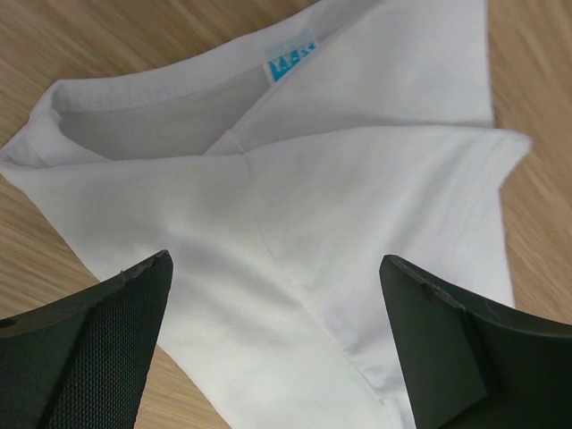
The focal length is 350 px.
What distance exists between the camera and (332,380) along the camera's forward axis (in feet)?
0.781

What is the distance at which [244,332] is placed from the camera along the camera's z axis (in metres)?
0.203

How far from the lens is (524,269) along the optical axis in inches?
9.24

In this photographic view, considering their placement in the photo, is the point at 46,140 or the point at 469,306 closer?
the point at 469,306

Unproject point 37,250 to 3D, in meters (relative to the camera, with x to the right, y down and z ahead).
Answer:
(-0.113, 0.016, 0.158)

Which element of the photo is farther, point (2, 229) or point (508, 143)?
point (508, 143)

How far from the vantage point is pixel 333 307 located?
8.31 inches

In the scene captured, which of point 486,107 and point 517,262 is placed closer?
point 486,107

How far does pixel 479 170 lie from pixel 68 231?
211mm

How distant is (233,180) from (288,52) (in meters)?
0.061

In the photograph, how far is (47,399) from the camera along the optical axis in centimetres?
7.0

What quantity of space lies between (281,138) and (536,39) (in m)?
0.134

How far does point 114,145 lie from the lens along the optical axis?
0.480 feet

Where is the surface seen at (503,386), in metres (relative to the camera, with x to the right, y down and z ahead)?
(0.043, 0.034, 0.069)

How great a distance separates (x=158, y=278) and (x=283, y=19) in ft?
0.374

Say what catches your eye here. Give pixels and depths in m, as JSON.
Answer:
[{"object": "blue label", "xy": [288, 67], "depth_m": 0.149}]

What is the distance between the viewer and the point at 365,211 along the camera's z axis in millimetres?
187

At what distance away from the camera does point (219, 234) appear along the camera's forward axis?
17.4cm
